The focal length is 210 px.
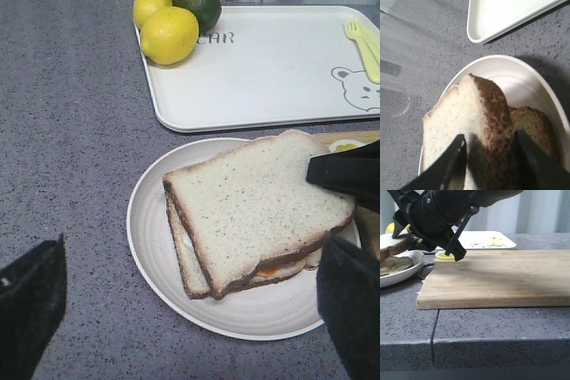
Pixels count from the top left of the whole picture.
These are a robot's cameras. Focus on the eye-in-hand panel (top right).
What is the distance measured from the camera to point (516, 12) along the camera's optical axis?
0.733ft

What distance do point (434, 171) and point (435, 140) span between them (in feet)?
0.372

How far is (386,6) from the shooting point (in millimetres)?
765

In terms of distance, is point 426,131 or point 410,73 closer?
point 426,131

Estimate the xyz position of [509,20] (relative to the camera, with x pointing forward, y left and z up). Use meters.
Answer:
(0.228, -0.038, 0.081)

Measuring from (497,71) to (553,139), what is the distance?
0.088m

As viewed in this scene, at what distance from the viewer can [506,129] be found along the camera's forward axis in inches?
4.30

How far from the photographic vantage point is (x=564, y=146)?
12.9cm

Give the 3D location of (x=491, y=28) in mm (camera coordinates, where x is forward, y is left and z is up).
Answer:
(253, -20, 80)

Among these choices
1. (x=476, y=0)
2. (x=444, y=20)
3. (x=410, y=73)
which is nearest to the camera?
(x=476, y=0)

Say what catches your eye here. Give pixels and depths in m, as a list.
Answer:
- brown crust (493, 121): 0.107 m

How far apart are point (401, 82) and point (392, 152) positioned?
0.494ft

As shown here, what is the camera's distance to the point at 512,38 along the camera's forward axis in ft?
0.727

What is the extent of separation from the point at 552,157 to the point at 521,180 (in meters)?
0.050

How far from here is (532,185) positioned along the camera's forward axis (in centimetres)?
7.7

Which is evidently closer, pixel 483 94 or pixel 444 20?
pixel 483 94

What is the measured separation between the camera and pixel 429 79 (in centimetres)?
36.6

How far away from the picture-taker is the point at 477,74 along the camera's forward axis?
22.7 centimetres
